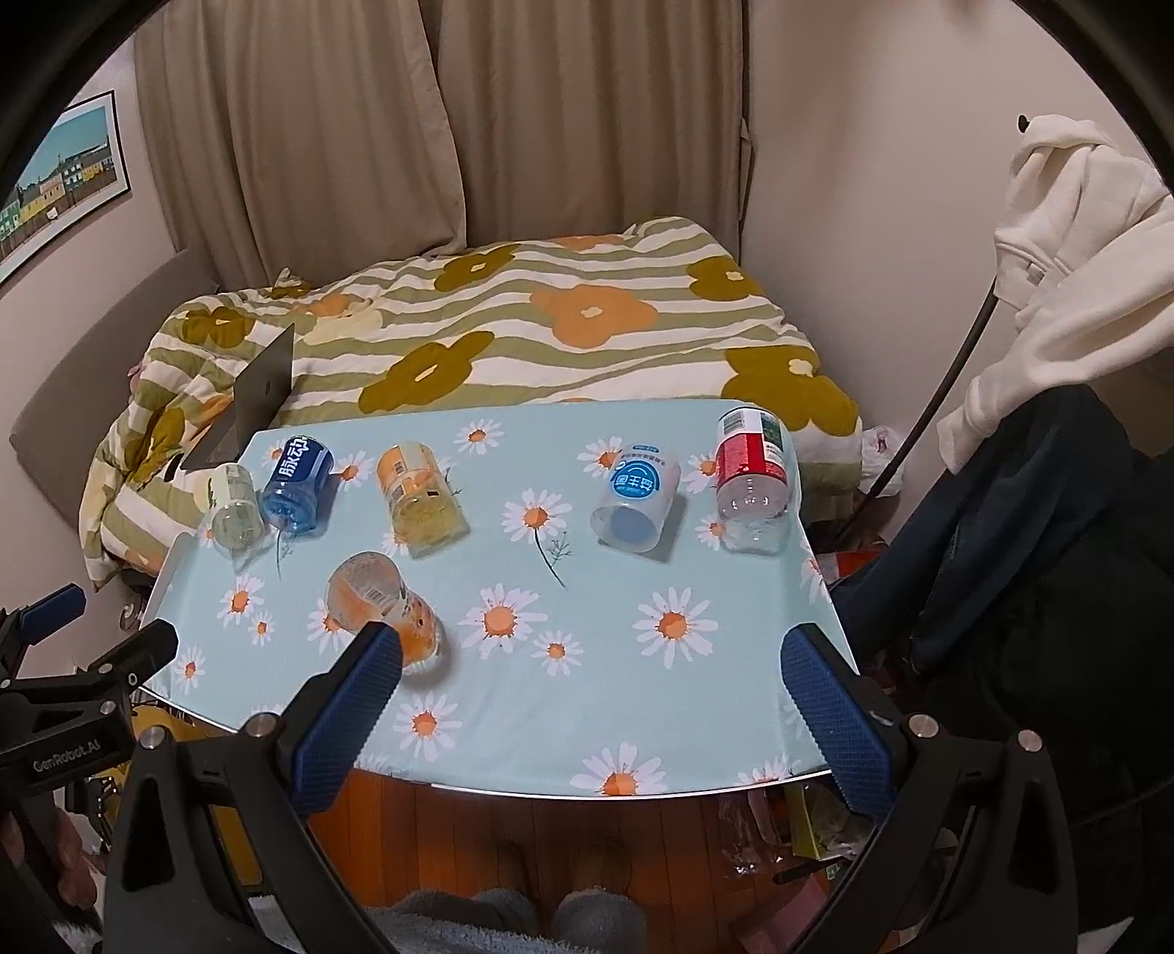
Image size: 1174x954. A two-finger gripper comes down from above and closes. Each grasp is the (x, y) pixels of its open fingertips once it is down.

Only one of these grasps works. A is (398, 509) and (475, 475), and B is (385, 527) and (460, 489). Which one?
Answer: B

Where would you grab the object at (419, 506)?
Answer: [[379, 511], [455, 476]]

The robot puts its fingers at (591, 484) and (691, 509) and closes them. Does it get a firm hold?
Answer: Yes

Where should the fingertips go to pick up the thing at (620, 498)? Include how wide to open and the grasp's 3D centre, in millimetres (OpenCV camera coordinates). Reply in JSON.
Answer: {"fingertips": [[597, 486], [683, 511]], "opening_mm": 77, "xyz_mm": [43, -1, 378]}

